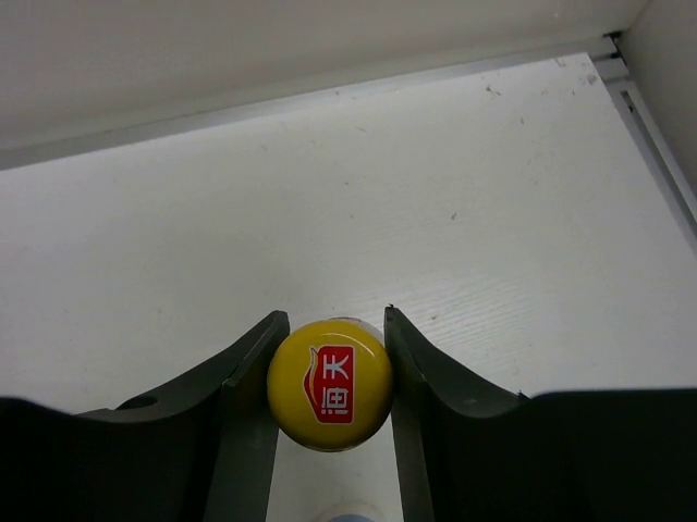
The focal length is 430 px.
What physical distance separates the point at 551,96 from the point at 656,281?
19.5 centimetres

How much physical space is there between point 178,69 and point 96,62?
6.1 centimetres

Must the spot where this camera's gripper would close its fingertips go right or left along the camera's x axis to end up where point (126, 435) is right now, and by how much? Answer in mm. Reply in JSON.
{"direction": "left", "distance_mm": 18}

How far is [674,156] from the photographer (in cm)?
40.8

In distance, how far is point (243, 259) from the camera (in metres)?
0.35

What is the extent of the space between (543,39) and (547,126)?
0.321 ft

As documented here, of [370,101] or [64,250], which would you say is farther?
[370,101]

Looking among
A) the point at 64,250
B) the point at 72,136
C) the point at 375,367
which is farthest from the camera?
the point at 72,136

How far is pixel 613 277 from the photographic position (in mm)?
352

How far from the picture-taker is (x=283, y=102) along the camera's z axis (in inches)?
16.12

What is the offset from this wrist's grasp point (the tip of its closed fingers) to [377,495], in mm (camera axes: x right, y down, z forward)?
(24, 144, 151)

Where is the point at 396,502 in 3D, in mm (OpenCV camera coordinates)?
(33, 168, 299)

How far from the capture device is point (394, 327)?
0.400ft

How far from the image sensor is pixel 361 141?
391mm

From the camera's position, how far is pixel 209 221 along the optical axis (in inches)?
14.35

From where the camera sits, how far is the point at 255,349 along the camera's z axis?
104 millimetres

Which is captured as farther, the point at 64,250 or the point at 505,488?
the point at 64,250

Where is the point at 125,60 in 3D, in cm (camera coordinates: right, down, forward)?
(-18.0, -16.4, 34.0)

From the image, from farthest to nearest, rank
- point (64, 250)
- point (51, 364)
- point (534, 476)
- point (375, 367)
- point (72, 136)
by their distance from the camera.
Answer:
point (72, 136) → point (64, 250) → point (51, 364) → point (375, 367) → point (534, 476)

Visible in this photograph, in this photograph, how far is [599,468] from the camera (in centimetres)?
3.0

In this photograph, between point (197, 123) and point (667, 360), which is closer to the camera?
point (667, 360)

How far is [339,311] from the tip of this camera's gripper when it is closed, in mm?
193

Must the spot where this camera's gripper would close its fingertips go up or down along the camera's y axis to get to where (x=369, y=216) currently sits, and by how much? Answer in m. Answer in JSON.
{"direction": "up", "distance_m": 0.060}

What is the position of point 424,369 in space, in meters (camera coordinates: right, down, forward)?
(0.016, 0.022, 0.090)

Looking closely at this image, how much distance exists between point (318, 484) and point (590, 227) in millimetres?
304

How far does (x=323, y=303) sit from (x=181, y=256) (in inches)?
4.95

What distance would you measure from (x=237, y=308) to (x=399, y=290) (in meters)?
0.13
